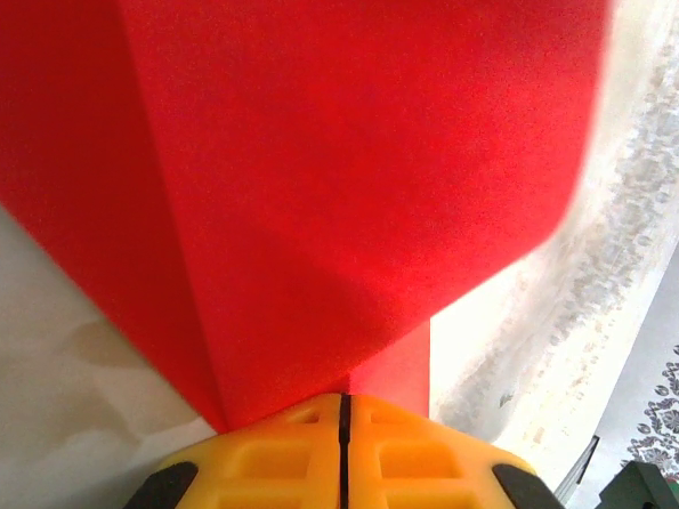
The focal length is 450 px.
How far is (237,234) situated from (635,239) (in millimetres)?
306

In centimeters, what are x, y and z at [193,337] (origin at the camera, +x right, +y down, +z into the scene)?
(-2.0, 1.1, 6.1)

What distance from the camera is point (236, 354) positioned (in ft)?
0.221

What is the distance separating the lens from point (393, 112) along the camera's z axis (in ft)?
0.243

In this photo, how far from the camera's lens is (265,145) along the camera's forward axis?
0.059 metres

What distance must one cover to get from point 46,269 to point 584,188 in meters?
0.177

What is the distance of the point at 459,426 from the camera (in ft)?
0.526

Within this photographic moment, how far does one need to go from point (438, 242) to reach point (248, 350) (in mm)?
50

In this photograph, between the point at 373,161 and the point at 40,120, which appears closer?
the point at 40,120

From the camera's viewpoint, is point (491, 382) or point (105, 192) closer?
point (105, 192)

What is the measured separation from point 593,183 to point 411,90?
0.134 meters

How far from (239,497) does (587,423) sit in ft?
1.648

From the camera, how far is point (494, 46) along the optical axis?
8.9cm

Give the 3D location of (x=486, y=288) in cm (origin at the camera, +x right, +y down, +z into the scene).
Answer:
(4.4, 1.0, 13.3)

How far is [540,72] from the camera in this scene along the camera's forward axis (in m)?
0.108

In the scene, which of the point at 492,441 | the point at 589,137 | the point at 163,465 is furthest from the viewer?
the point at 492,441

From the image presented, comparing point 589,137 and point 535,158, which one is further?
point 589,137

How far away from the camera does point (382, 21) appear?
0.065m

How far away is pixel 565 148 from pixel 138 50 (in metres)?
0.133

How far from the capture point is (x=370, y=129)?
72 millimetres

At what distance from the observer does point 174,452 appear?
6.7 cm

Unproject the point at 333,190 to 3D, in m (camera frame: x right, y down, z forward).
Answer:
(-0.001, -0.010, 0.070)

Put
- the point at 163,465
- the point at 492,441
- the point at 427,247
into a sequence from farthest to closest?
1. the point at 492,441
2. the point at 427,247
3. the point at 163,465
